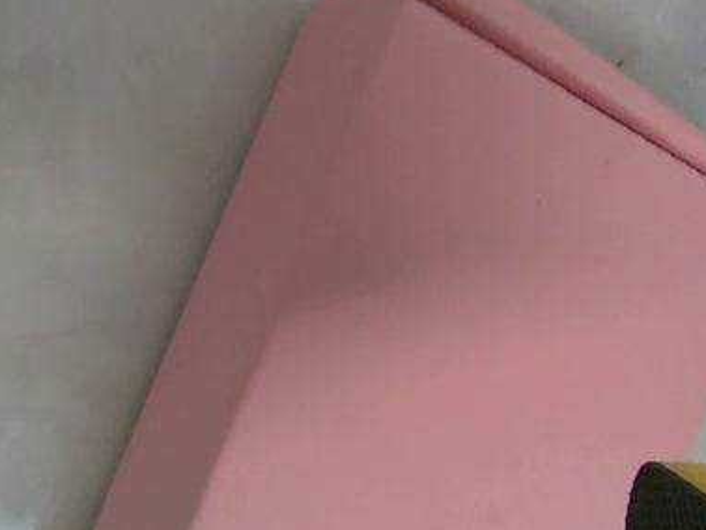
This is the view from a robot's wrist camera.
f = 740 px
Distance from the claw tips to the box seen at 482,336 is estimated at 0.05 m.
